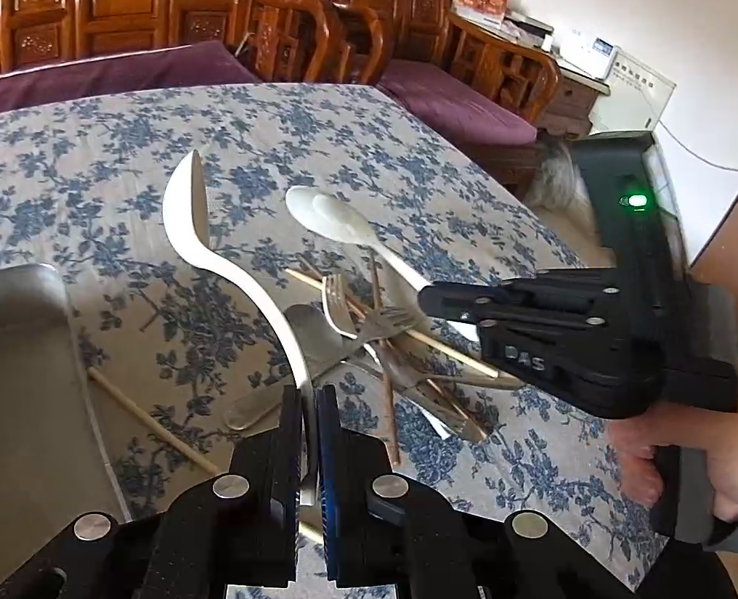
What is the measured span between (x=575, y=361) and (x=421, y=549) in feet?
0.377

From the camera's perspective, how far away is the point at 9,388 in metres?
0.216

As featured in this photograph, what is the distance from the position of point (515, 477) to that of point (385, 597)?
130mm

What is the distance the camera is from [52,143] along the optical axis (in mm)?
406

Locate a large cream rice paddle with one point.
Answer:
(195, 223)

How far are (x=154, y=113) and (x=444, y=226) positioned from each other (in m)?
0.402

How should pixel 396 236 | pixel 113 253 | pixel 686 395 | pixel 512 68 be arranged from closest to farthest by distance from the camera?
pixel 686 395 < pixel 113 253 < pixel 396 236 < pixel 512 68

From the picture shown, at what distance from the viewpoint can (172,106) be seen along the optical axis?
53.3cm

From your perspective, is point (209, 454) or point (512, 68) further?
point (512, 68)

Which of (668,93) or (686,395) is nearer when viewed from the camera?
(686,395)

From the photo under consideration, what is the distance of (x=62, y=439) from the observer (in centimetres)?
21.1

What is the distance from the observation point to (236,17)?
104.3 centimetres

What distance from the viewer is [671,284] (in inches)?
5.28

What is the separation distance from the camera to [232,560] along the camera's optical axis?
2.59 inches

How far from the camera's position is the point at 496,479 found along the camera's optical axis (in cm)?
28.7

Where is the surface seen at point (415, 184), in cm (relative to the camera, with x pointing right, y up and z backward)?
(6.0, 14.2, -54.1)

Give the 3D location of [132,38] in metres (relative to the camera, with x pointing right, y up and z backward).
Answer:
(-0.624, 0.719, -0.942)

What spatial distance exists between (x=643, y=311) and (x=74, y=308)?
1.129 ft
